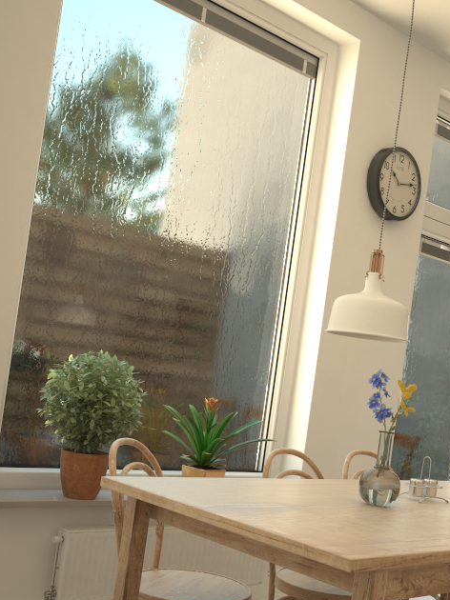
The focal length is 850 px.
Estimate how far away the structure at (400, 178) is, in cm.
431.6
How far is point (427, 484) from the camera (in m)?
2.625
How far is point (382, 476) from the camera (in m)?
2.355
